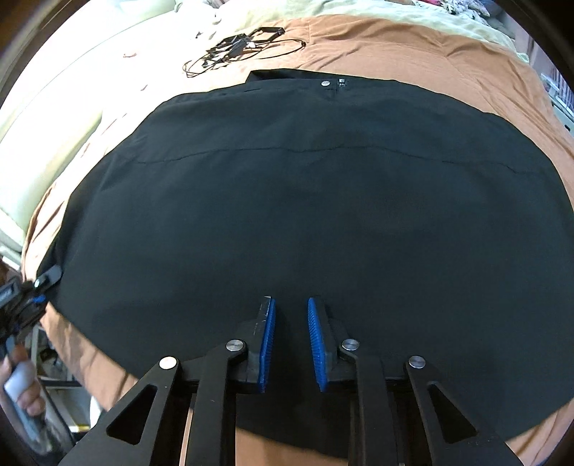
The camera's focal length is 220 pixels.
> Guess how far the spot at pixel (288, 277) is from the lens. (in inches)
5.0 inches
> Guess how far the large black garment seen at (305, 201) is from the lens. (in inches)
5.8 inches
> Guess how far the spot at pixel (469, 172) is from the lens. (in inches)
5.6 inches
